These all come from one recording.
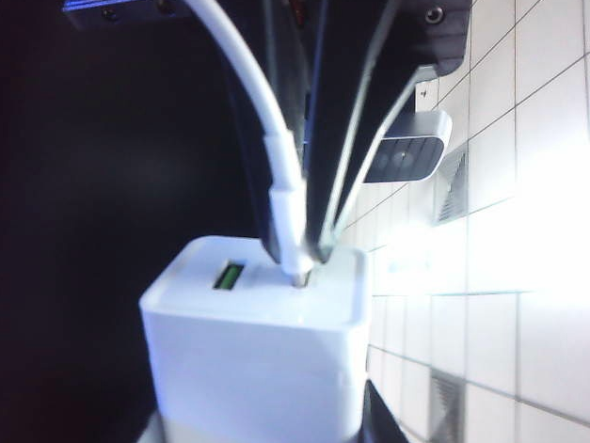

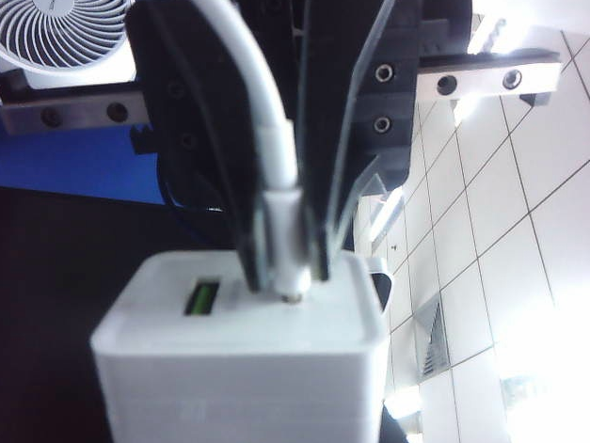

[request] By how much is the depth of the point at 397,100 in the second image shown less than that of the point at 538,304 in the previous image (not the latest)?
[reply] 215.5 centimeters
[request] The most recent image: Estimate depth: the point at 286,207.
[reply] 8.5 centimeters
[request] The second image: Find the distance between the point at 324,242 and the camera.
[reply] 9.1 centimeters
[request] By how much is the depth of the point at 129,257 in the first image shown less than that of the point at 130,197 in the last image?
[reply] 29.6 centimeters
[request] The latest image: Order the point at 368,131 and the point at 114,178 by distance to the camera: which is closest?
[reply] the point at 368,131
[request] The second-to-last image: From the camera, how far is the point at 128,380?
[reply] 37.9 centimeters
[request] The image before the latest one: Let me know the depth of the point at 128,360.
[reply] 38.2 centimeters
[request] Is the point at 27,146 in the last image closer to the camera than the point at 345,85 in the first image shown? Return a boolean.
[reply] false
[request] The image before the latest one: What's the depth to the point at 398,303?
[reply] 387.5 centimeters
